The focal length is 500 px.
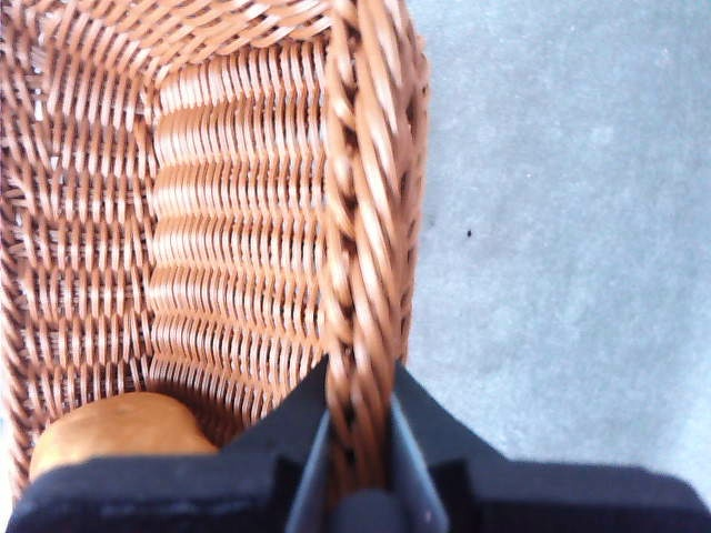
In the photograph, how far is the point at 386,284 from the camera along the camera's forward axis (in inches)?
3.91

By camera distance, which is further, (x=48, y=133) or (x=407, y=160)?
(x=48, y=133)

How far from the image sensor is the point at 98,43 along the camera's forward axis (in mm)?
215

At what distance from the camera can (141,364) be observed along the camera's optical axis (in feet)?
0.764

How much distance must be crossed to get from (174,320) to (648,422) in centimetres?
22.4

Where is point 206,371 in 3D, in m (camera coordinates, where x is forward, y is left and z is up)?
(0.209, 0.066, -0.044)

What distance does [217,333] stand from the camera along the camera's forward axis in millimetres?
205

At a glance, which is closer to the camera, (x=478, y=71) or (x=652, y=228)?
(x=652, y=228)

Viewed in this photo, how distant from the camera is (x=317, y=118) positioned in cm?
17.6

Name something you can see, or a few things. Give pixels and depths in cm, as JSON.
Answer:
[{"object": "potato", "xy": [116, 430], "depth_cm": 19.1}, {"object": "basket", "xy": [221, 221], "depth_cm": 20.4}]

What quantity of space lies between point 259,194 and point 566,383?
17.9cm

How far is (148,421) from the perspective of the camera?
0.198 m

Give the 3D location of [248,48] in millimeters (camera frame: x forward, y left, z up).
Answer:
(195, 45, 84)

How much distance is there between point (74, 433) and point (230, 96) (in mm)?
144

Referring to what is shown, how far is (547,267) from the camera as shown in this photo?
26.9 centimetres

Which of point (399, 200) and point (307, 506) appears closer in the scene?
point (307, 506)

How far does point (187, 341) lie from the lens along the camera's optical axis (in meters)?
0.217

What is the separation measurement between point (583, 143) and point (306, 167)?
16.8 cm
